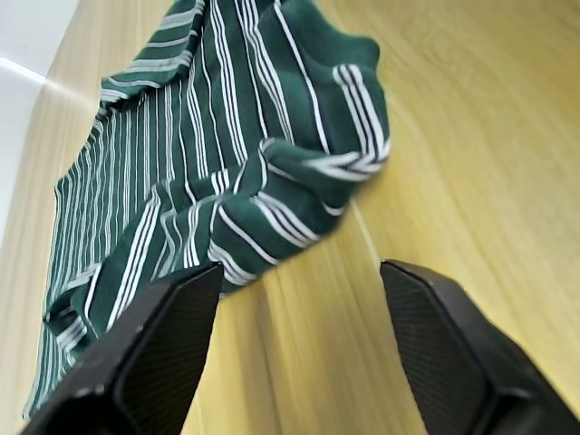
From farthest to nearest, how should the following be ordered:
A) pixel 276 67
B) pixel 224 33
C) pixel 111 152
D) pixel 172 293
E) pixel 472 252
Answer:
pixel 111 152 > pixel 224 33 > pixel 276 67 > pixel 472 252 > pixel 172 293

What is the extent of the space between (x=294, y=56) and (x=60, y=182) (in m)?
0.402

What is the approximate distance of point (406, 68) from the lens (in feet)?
0.395

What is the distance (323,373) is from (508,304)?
71mm

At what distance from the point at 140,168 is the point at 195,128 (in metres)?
0.078

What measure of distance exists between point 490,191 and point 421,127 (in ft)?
0.122

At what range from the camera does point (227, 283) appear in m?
0.146

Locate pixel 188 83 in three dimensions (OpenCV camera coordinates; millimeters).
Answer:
(-86, -125, 224)

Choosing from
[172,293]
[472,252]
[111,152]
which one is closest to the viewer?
[172,293]

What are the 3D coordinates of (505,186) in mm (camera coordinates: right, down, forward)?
(71, -17, 93)

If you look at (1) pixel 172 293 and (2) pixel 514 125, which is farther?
(2) pixel 514 125

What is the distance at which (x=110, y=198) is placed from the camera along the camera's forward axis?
0.266 meters

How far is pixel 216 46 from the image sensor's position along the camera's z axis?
20.4cm

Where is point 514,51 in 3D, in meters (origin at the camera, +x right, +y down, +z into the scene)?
(0.081, -0.068, 0.100)

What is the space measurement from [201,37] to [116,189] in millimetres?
155

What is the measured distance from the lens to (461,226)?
98 mm

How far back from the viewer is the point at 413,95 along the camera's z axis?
0.116 meters

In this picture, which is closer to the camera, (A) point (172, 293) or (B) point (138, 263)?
(A) point (172, 293)

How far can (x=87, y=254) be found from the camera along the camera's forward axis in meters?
0.267

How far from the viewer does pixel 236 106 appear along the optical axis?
0.173m

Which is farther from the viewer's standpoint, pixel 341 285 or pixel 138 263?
pixel 138 263

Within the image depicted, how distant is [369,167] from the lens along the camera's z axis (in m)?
0.113

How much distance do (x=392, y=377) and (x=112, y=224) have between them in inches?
9.99
